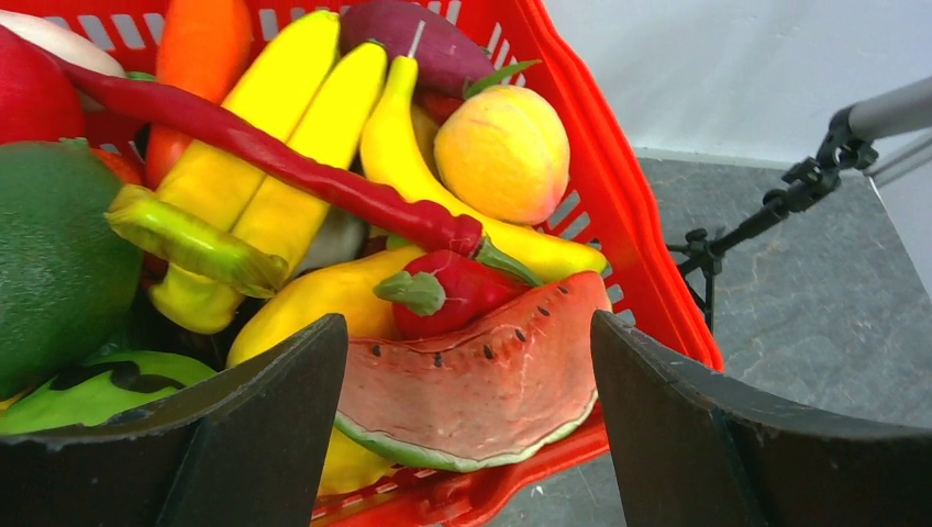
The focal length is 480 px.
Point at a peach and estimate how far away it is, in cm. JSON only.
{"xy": [499, 142], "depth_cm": 25.1}
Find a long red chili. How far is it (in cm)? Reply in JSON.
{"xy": [146, 101], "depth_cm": 22.2}
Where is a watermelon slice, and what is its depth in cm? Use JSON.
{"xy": [457, 400], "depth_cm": 18.4}
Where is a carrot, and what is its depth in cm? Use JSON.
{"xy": [202, 55], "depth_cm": 24.3}
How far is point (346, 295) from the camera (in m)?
0.209
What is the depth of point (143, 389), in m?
0.150
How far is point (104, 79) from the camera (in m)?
0.227
